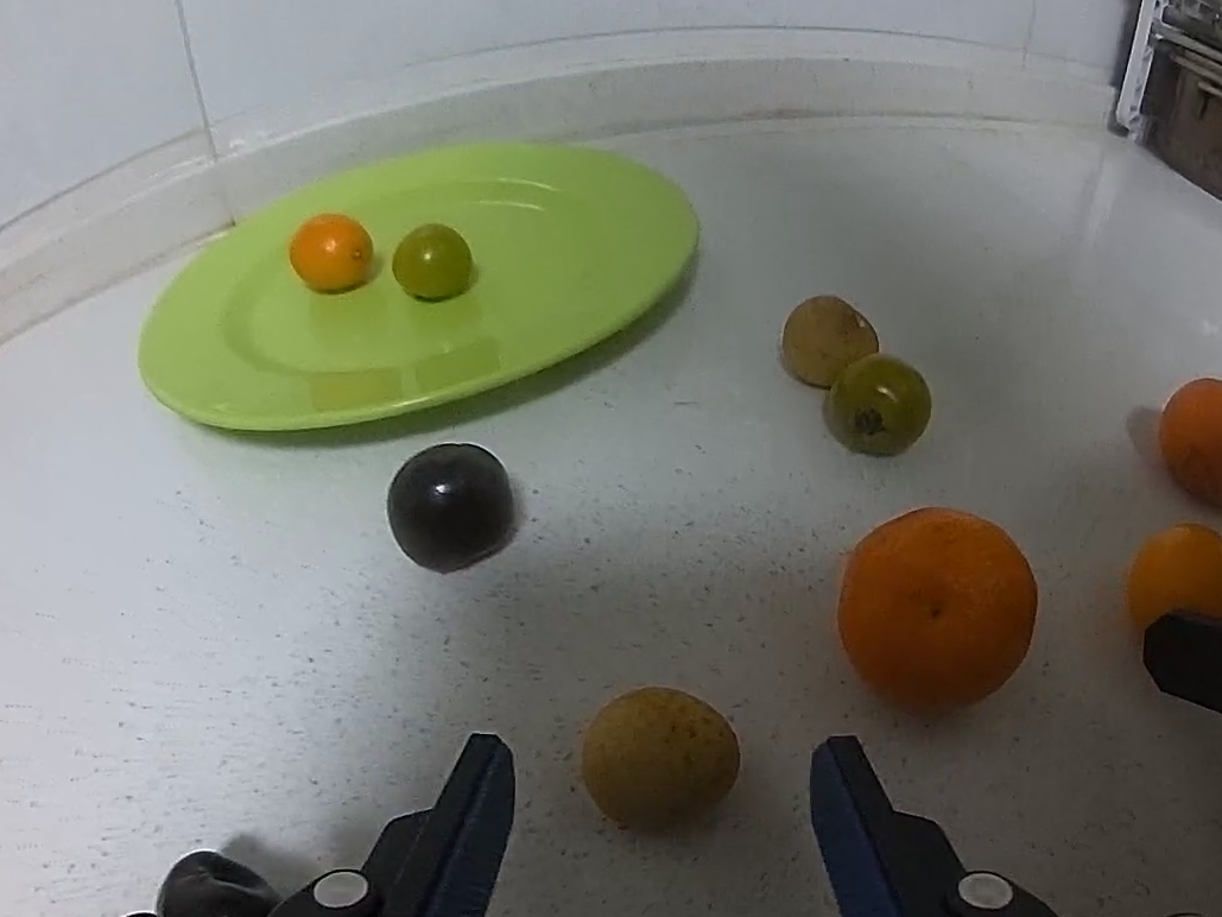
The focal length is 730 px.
(1) Assuming the lens faces north, is the small orange at pixel column 937, row 609 east or west of the small brown speckled fruit at pixel column 659, row 754?
Solution: East
(2) To grab the small orange at pixel column 937, row 609 from the side while staying clear of the small brown speckled fruit at pixel column 659, row 754, approach from its left or right side, camera's view?
Solution: Right
